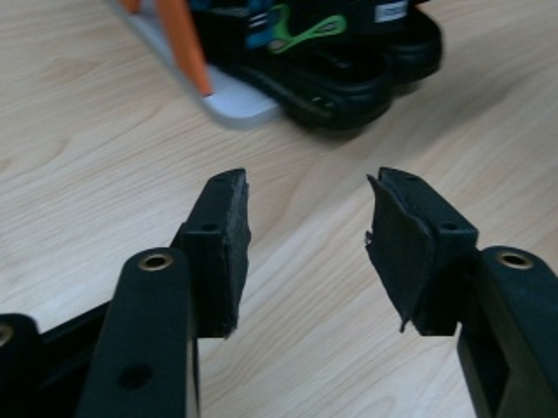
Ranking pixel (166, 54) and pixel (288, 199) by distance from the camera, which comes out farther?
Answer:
pixel (166, 54)
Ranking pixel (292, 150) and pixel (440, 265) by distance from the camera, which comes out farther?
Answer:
pixel (292, 150)
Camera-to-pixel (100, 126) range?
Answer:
24.7 centimetres
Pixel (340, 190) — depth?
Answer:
24.6 centimetres
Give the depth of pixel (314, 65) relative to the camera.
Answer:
24.4 centimetres
